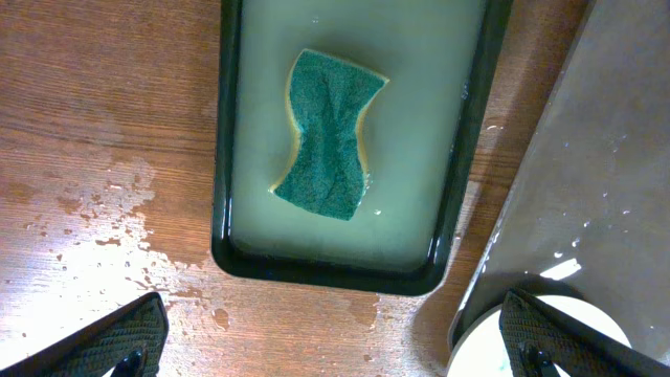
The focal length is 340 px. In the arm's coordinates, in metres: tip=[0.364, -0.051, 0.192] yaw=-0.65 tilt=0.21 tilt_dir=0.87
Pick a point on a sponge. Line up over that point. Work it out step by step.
Sponge: pixel (330, 136)
Going straight down, the gripper lands at: (332, 176)
Gap right in the picture: about -0.002 m
Gap up in the picture: about 0.030 m
Picture right, in the arm's axes = (cos(yaw), sin(yaw)) = (cos(-0.65), sin(-0.65)) = (0.796, -0.605)
Picture up, in the arm's axes = (-sin(yaw), cos(yaw)) = (0.605, 0.796)
Move = gap right * picture right + gap up * picture up = -0.002 * (0.796, -0.605) + 0.030 * (0.605, 0.796) = (0.017, 0.025) m
Goal = tip + move = (0.364, -0.051) + (0.017, 0.025) = (0.381, -0.026) m
Length of the move = sqrt(0.017^2 + 0.025^2) = 0.030 m
Lined up before the move (within 0.02 m)? 0.030 >= 0.02, so no
